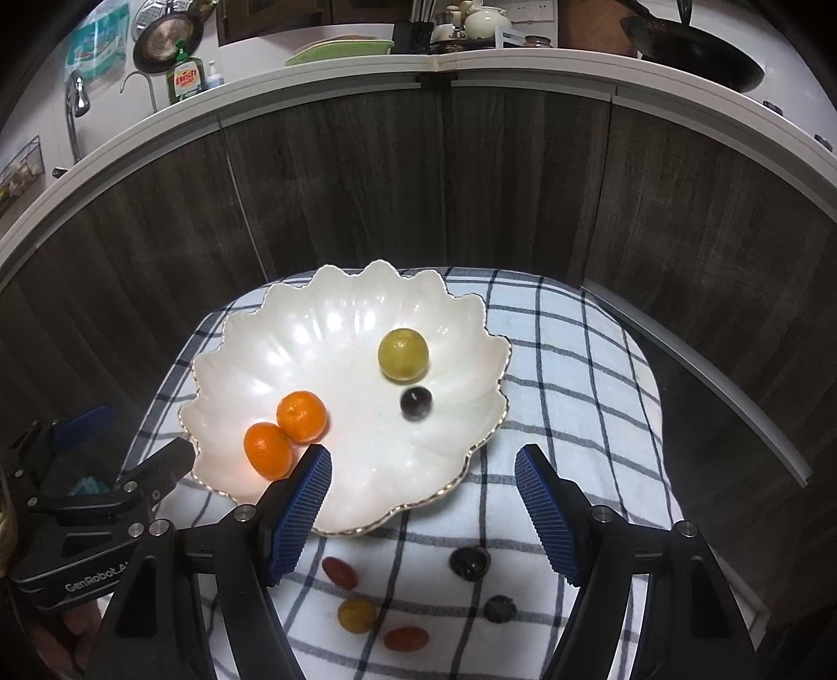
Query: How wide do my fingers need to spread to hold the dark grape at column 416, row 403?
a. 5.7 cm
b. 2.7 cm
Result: b
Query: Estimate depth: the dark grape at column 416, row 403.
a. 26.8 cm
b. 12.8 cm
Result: a
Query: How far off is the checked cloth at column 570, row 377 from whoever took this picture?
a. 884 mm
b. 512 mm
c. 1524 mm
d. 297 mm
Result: d
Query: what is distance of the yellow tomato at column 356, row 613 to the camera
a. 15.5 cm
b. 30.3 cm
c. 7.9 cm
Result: a
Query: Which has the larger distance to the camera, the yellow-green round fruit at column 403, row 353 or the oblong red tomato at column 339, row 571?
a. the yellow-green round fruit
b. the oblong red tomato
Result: a
